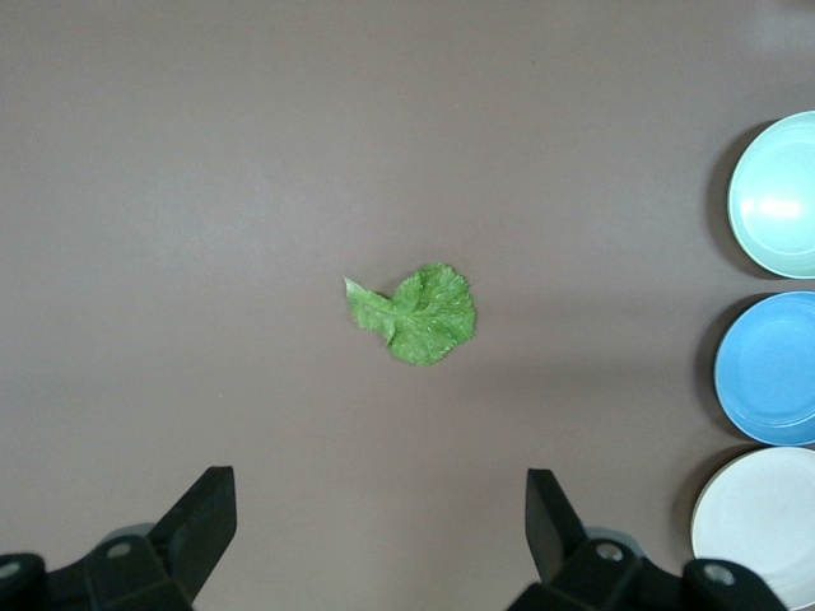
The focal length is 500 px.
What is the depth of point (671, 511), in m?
0.651
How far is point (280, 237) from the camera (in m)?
0.611
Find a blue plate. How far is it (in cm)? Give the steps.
Position in the image: (765, 359)
Endpoints: (764, 299), (764, 442)
Span in the image = 442 - 299 = 143 px
Actual span: about 18.2 cm
Depth = focal length * actual span / span in the image = 500 * 18.2 / 143 = 63.6 cm
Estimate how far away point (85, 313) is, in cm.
62.0
